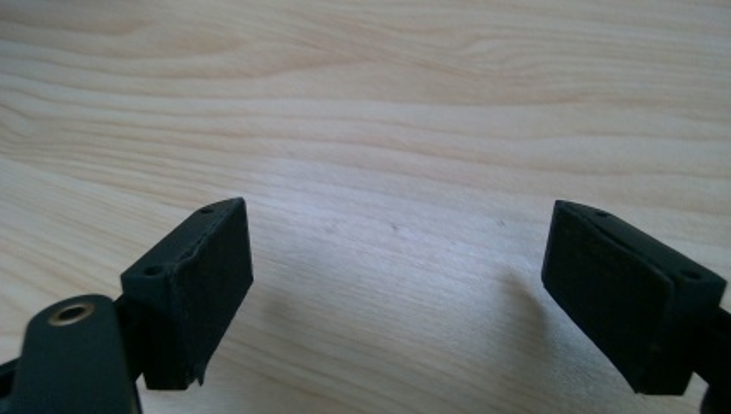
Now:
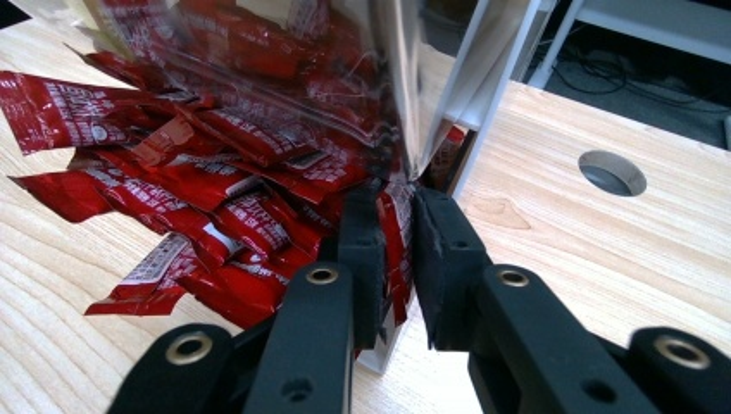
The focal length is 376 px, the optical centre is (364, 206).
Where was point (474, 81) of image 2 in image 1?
out of view
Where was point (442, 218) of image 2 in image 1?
on the gripper
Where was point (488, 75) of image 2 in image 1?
out of view
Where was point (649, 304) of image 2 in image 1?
out of view
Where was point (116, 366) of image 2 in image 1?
out of view
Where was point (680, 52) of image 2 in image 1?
out of view
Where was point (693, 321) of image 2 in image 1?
out of view
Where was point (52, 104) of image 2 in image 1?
out of view
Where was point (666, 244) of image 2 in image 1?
out of view
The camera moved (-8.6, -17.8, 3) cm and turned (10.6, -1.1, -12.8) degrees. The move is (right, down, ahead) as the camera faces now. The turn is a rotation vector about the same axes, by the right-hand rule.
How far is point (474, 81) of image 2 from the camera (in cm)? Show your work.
Match in image 1: out of view, so can't triangulate
Depth by eye ≈ 9.9 cm
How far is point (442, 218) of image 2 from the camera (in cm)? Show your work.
Match in image 1: it moves with the camera, so can't triangulate
Depth by eye ≈ 8.7 cm
